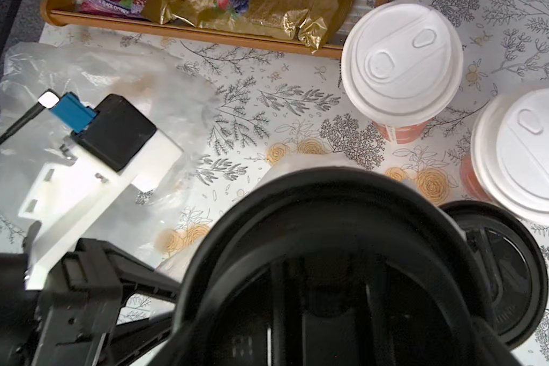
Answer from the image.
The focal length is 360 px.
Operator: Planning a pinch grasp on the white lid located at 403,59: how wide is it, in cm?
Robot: 8.8 centimetres
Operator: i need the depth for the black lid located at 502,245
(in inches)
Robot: 8.8 inches
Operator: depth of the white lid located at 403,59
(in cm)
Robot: 25.7 centimetres
